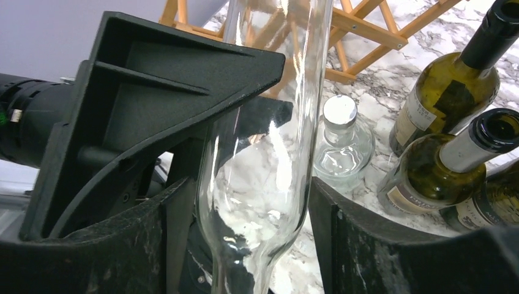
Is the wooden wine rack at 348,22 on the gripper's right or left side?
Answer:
right
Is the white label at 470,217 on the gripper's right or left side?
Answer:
right
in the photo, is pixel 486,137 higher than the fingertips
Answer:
yes
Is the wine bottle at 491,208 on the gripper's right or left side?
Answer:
right
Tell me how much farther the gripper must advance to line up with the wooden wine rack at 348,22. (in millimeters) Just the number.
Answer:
288
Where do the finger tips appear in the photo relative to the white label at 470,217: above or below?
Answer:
above
